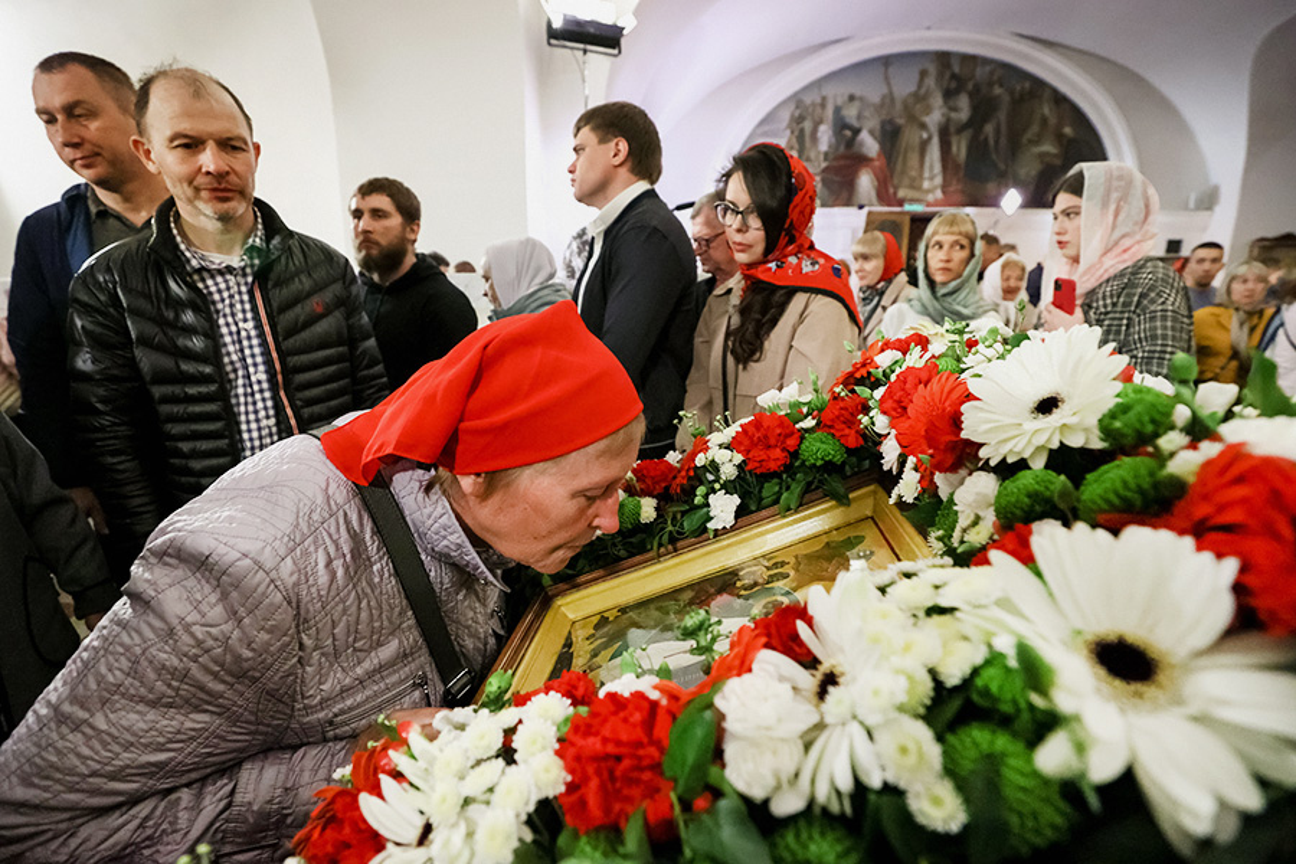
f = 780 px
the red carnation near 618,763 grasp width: 7 cm
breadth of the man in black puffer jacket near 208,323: 52 cm
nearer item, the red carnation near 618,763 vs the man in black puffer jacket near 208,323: the red carnation
